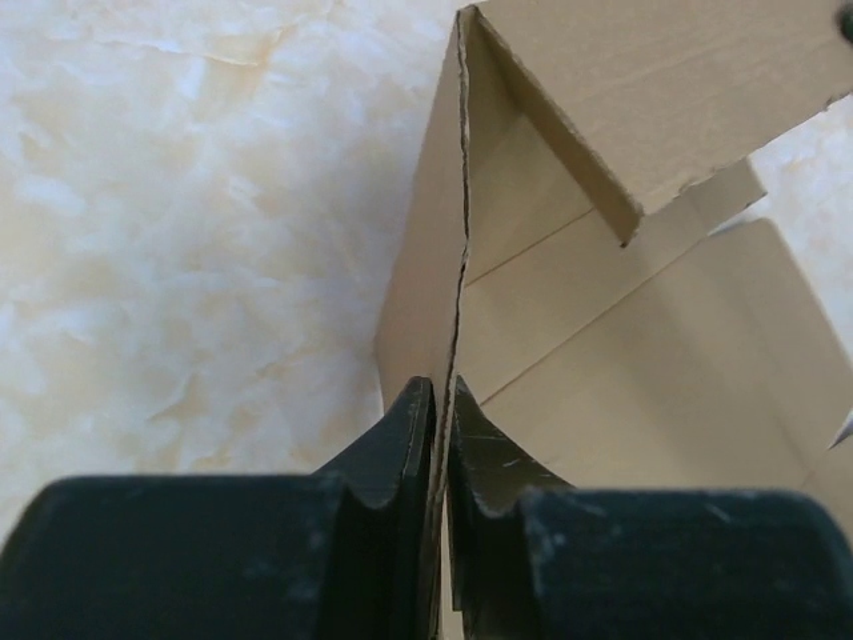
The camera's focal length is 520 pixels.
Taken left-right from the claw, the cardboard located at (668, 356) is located 14.9 cm right.
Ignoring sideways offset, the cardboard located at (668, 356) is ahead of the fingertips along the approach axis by 11.7 cm.
